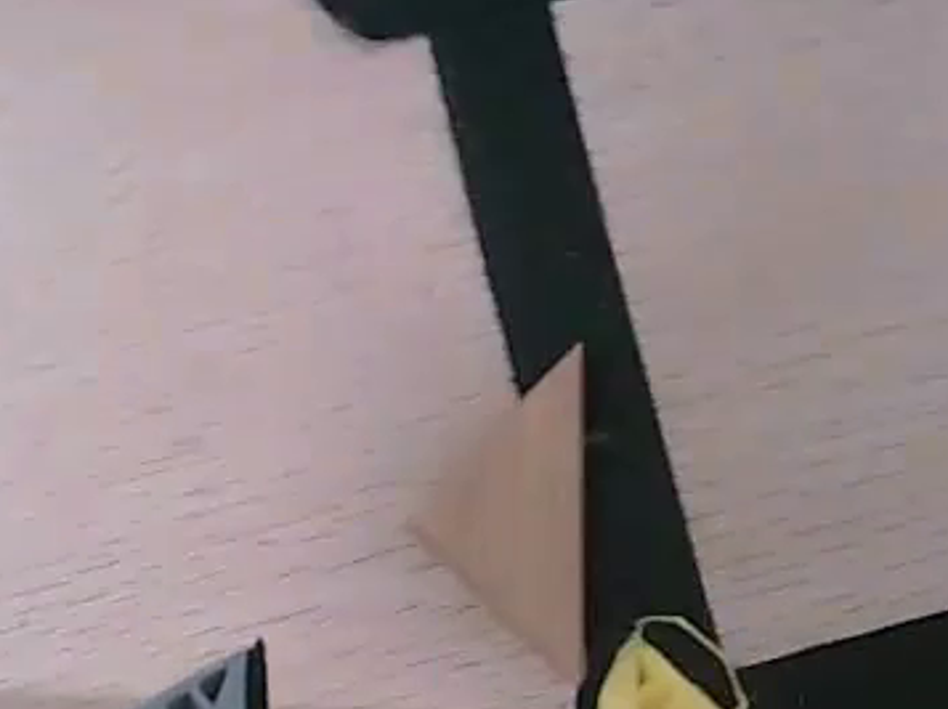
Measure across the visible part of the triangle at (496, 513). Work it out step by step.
Actual size ≈ 2.3 cm
Edges: (418, 513), (580, 513)
Size in pixels = 580 − 418 = 162 px
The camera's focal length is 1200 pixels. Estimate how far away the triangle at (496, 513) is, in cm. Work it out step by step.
Depth = focal length × actual size ÷ size in pixels = 1200 × 2.3 ÷ 162 = 17.0 cm
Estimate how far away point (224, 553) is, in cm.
17.4
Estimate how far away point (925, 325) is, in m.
0.18
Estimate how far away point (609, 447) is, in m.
0.17
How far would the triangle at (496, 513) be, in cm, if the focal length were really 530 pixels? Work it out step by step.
Depth = focal length × actual size ÷ size in pixels = 530 × 2.3 ÷ 162 = 7.5 cm
